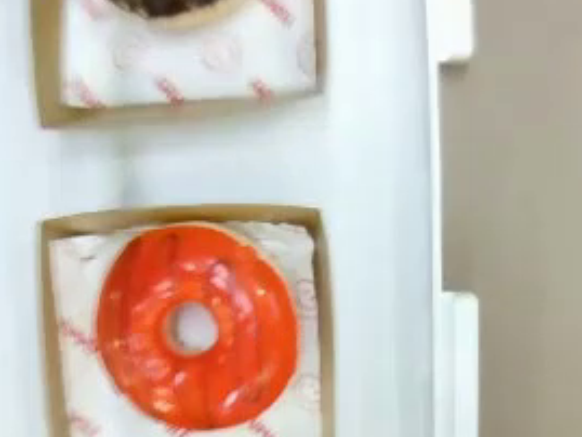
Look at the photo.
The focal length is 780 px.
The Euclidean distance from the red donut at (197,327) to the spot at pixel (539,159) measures 0.170 meters.
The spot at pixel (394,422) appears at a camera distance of 0.348 meters.
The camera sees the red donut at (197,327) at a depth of 0.334 meters.
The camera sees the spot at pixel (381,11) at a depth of 0.347 meters.
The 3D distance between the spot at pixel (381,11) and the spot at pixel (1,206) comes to 0.208 meters.
